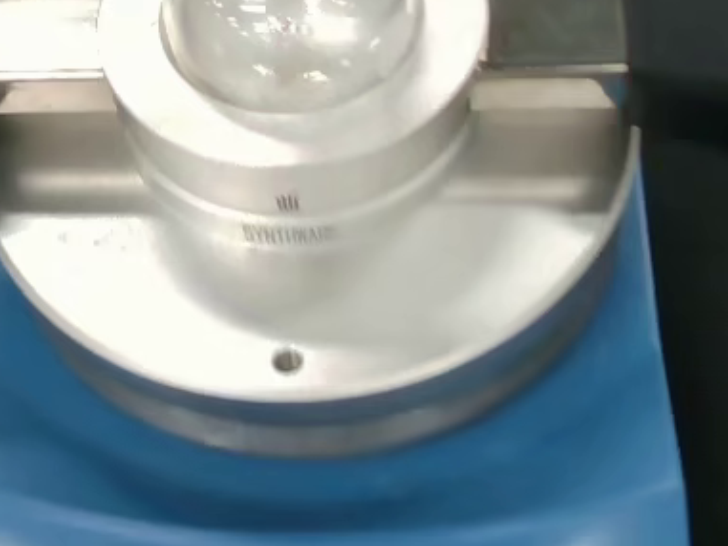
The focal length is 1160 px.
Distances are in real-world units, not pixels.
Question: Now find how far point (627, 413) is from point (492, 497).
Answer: 0.042 m

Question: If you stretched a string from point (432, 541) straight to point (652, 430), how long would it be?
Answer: 0.063 m

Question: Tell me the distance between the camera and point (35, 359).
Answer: 0.309 m

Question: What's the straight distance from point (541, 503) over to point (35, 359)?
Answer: 0.137 m

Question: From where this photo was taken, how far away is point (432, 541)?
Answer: 0.283 m

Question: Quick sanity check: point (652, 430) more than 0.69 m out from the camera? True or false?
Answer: false

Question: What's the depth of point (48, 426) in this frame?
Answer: 0.301 m

